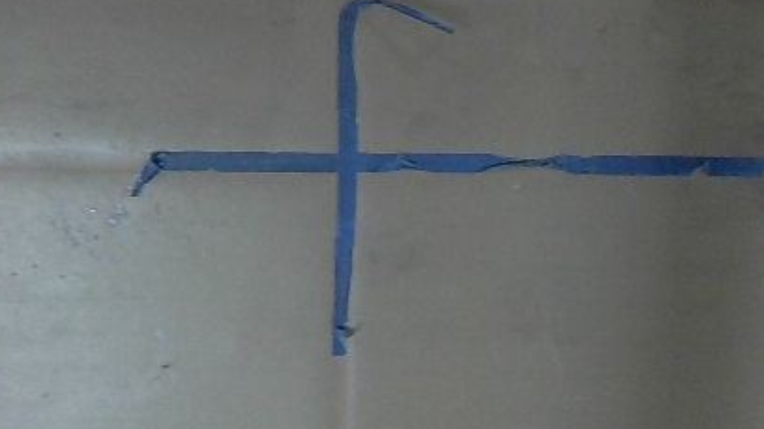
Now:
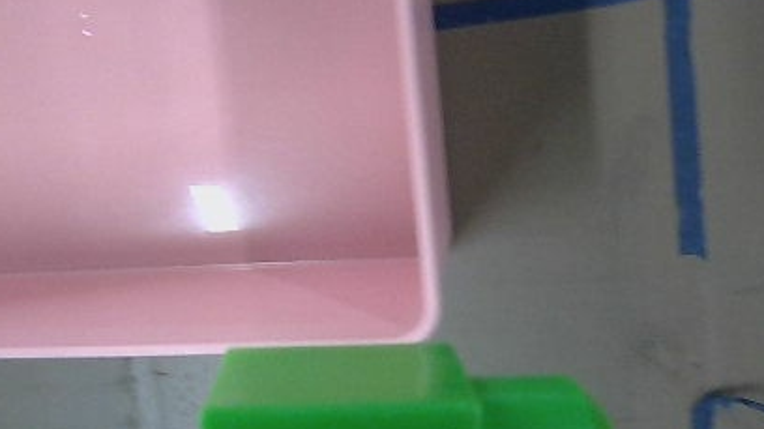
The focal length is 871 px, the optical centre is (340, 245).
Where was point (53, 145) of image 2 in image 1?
out of view
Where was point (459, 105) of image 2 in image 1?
out of view
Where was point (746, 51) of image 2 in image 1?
out of view
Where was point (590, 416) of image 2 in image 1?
moved
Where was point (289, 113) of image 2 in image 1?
out of view
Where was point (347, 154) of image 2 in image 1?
out of view
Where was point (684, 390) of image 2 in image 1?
out of view
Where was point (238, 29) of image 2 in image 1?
out of view
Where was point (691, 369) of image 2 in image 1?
out of view
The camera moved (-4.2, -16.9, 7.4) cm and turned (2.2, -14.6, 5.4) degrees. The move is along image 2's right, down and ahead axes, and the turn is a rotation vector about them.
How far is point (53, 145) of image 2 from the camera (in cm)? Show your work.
Same point in image 1: out of view, so can't triangulate
Depth ~ 39.9 cm
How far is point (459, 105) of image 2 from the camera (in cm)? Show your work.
Same point in image 1: out of view, so can't triangulate
Depth ~ 35.2 cm
